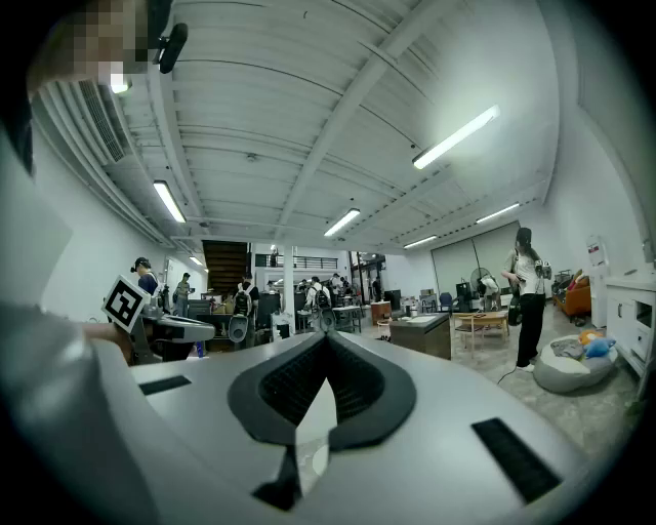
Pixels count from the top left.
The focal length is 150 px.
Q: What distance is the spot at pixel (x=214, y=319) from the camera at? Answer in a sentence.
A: In camera coordinates, the spot at pixel (x=214, y=319) has a depth of 2.7 metres.
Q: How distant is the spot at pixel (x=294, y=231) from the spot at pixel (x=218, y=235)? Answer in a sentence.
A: The spot at pixel (x=218, y=235) and the spot at pixel (x=294, y=231) sit about 1.9 metres from each other.
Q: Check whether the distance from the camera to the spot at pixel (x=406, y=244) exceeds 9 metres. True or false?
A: False.
